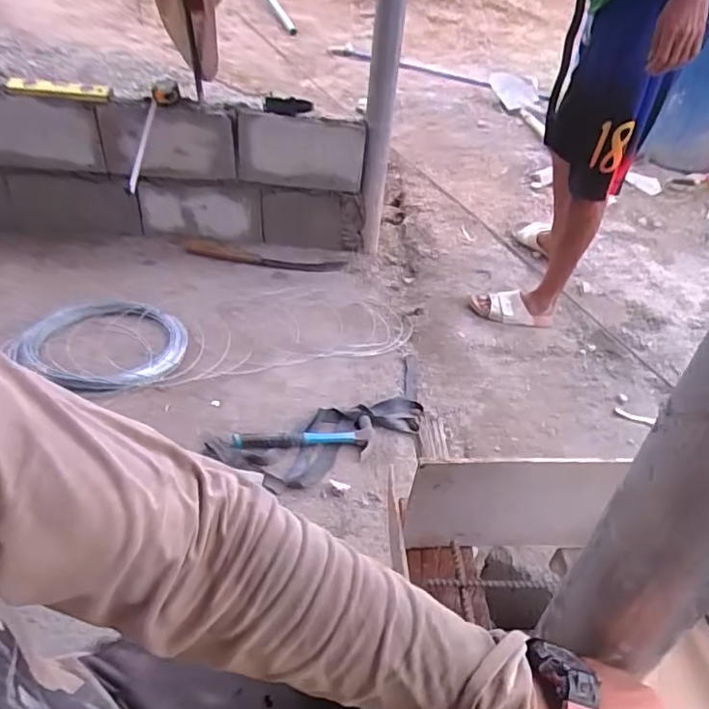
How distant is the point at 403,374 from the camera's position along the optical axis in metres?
1.510

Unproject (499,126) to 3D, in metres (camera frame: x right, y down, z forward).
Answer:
(0.609, -0.936, 2.494)

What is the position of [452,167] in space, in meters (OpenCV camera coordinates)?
(0.375, -0.695, 2.256)

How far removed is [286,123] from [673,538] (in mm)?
1452

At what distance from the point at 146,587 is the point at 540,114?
110.20 inches

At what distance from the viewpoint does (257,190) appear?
167.0 cm

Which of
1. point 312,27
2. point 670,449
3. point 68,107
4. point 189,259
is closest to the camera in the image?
point 670,449

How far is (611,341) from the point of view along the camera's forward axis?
5.548 feet

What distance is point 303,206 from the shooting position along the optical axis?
5.616 feet

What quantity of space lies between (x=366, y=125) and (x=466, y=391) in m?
0.781

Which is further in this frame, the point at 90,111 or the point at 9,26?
the point at 9,26

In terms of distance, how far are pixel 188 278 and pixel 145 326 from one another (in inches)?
8.50

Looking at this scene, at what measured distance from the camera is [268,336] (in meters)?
1.464

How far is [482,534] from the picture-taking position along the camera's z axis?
1.942 feet

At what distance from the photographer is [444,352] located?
1581 mm

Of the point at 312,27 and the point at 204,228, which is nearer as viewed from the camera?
the point at 204,228

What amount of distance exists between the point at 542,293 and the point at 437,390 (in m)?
0.426

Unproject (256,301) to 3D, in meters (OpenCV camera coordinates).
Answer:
(-0.263, -0.134, 1.577)

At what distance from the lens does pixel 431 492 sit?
1.782 feet

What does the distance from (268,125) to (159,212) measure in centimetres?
39.9

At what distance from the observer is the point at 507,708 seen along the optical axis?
0.312 m

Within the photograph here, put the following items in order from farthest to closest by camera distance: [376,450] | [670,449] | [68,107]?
[68,107]
[376,450]
[670,449]

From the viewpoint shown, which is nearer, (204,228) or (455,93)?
(204,228)
